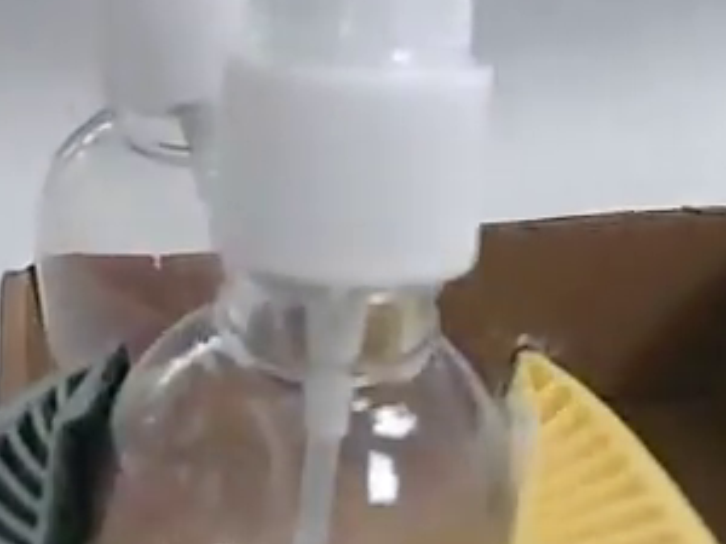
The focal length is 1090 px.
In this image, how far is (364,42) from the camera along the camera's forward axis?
0.091m

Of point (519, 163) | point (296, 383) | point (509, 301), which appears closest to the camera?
point (296, 383)

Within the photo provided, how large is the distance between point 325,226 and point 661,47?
37.1cm

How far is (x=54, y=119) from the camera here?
38.4 centimetres

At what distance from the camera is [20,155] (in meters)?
0.366

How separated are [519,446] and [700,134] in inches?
11.62

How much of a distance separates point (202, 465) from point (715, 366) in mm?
195

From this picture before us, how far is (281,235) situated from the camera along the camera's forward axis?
0.099 meters

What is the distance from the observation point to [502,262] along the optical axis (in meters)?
0.250

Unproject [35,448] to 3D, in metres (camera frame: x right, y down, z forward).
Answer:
(-0.035, 0.019, 0.115)

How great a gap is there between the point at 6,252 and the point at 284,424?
9.53 inches

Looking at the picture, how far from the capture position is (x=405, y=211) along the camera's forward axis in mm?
99

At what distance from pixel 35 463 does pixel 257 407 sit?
0.024 m

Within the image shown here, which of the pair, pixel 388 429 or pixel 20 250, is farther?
pixel 20 250

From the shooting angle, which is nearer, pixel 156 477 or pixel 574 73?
pixel 156 477

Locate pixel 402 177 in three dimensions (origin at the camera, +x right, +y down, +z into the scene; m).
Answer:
(0.004, -0.008, 0.097)

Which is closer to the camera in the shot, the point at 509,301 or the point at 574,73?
the point at 509,301

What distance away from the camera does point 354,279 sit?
0.100 metres

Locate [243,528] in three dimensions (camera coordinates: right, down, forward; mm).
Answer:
(-12, 25, 109)

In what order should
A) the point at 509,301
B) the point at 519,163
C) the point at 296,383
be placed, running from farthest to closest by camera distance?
the point at 519,163 > the point at 509,301 > the point at 296,383

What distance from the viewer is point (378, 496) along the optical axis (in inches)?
4.29

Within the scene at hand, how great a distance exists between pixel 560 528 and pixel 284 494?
1.04 inches

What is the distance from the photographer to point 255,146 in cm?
9.6
